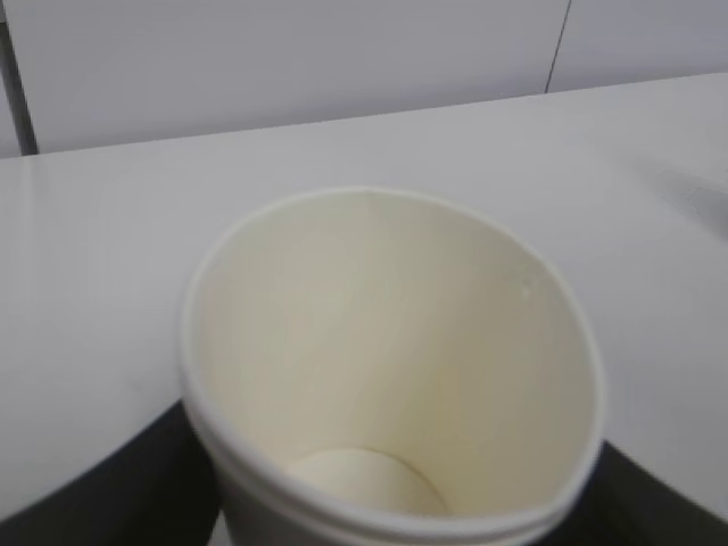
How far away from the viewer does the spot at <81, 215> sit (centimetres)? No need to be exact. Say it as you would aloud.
Twenty-five centimetres
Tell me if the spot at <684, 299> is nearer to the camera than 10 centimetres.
No
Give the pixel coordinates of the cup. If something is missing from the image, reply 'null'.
<387, 330>
